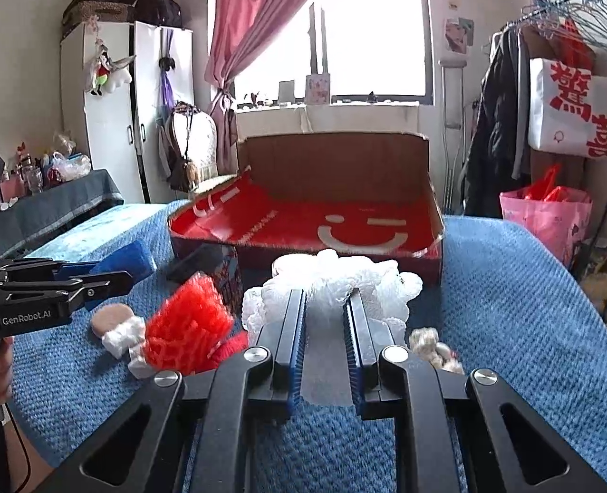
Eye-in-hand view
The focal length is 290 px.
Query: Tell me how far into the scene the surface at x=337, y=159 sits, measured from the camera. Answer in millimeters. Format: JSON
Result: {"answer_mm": 531}
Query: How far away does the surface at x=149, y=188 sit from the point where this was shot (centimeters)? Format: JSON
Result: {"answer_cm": 183.9}
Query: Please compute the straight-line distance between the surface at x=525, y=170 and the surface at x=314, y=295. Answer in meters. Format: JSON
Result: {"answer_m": 1.136}
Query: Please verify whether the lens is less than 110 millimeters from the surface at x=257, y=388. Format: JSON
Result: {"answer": true}
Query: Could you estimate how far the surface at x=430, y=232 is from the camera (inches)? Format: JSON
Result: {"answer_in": 15.0}
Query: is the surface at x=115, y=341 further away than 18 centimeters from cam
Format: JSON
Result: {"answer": true}
